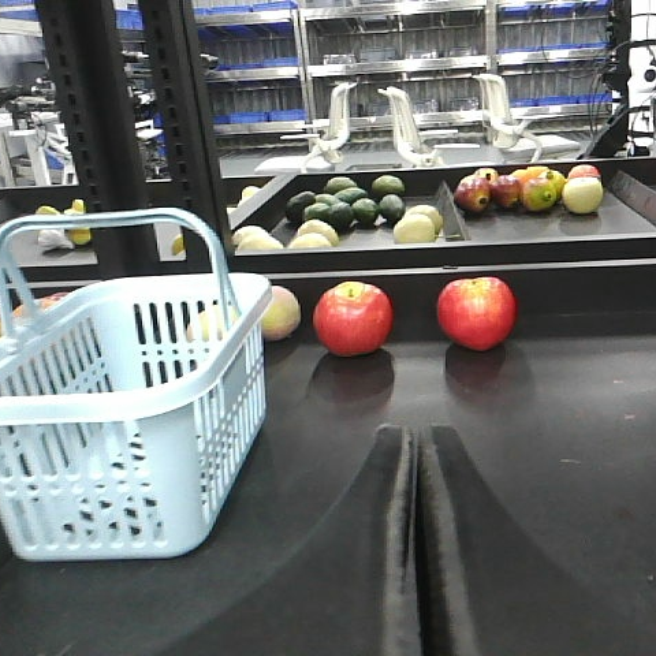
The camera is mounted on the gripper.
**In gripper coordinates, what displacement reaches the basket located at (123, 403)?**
Left 185 millimeters, then down 146 millimeters, then forward 291 millimeters

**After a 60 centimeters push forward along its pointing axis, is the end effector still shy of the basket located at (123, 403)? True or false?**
False

